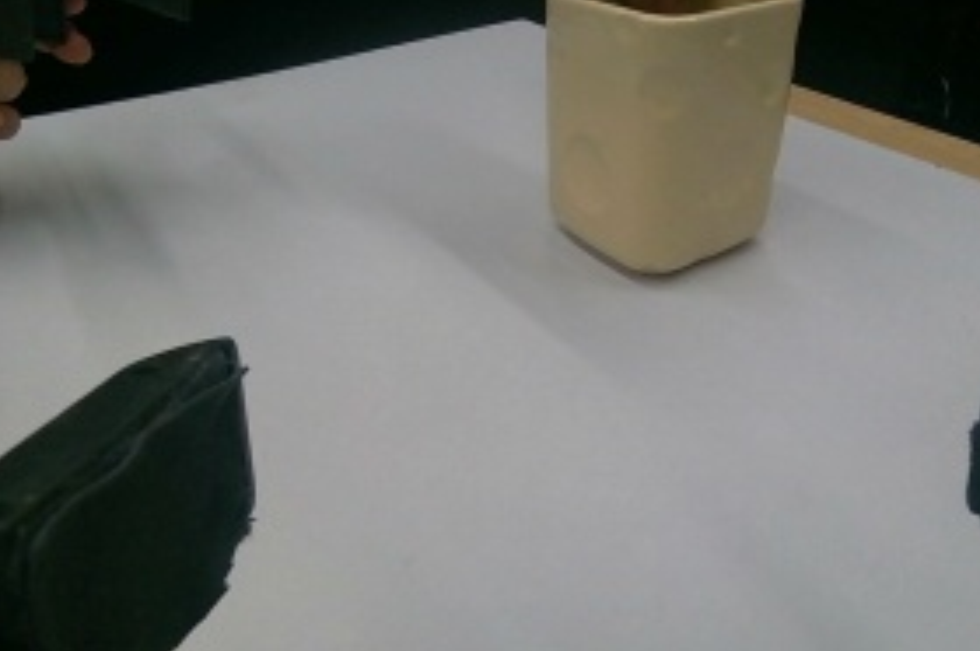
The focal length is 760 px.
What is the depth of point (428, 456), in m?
0.244
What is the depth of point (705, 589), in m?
0.203
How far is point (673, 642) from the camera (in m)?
0.190
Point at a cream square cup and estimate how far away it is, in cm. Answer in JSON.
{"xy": [666, 82], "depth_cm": 27.4}
